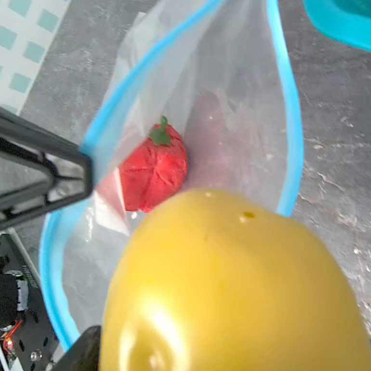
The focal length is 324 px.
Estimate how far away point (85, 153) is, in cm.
12.3
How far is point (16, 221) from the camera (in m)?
0.118
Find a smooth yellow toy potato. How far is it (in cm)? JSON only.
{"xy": [238, 327], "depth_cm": 5.3}
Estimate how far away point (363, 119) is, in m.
0.243
